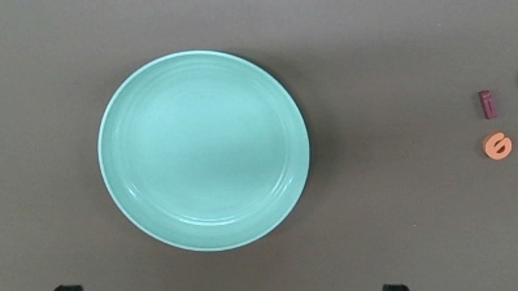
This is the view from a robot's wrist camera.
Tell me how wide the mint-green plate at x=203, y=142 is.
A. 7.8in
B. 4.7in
A

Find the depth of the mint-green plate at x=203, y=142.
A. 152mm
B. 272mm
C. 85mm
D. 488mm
D

